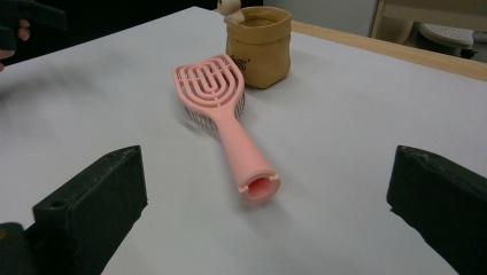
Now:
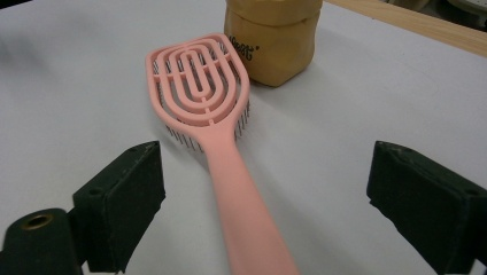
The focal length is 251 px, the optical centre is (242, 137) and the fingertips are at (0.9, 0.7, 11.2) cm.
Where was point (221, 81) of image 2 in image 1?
[224, 81]
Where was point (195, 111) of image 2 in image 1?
[208, 99]
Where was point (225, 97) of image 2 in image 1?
[228, 90]
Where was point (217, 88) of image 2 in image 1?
[222, 85]
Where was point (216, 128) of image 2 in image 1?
[222, 109]
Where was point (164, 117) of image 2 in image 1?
[188, 103]
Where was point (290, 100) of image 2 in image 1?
[275, 97]
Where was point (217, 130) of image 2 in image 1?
[223, 109]
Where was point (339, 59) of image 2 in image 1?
[311, 69]
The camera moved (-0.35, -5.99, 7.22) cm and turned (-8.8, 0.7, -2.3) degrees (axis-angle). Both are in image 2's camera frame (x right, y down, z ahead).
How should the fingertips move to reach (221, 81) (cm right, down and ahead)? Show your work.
Match in image 1: (224, 81)
Lens distortion: small
Corrected for the turn = (224, 81) rotated by (8.8, -0.7, 2.3) degrees = (223, 38)
Disparity in y = 38 - 81 = -43 px
Pixels from centre = 38 - 137 = -99 px
Depth = (focal length · move down - pixels from centre · move ahead) / disparity = (251 · (-5.99) - (-99) · 7.22) / (-43) = (-1503.49 - (-714.78)) / (-43) = -788.71 / (-43) = 18.3 cm
Right of the camera = (x - centre x) · depth / focal length = (221 - 242) · 18.3 / 251 = -1.5 cm
Down from the camera = (y - centre y) · depth / focal length = (81 - 137) · 18.3 / 251 = -4.1 cm
From the fingertips = (right, down, depth) - fingertips = (-1.5, -4.1, 18.3) - (0.9, 0.7, 11.2) = (-2.4, -4.8, 7.1) cm
Would the fingertips close on that exact spot? no
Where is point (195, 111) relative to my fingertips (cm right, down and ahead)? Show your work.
Match in image 1: (208, 99)
Lens distortion: small
Corrected for the turn = (208, 99) rotated by (8.8, -0.7, 2.3) degrees = (206, 57)
Disparity in y = 57 - 111 = -54 px
Pixels from centre = 57 - 137 = -80 px
Depth = (focal length · move down - pixels from centre · move ahead) / disparity = (251 · (-5.99) - (-80) · 7.22) / (-54) = (-1503.49 - (-577.6)) / (-54) = -925.89 / (-54) = 17.1 cm
Right of the camera = (x - centre x) · depth / focal length = (195 - 242) · 17.1 / 251 = -3.2 cm
Down from the camera = (y - centre y) · depth / focal length = (111 - 137) · 17.1 / 251 = -1.8 cm
From the fingertips = (right, down, depth) - fingertips = (-3.2, -1.8, 17.1) - (0.9, 0.7, 11.2) = (-4.1, -2.5, 5.9) cm
Would the fingertips close on that exact spot? no
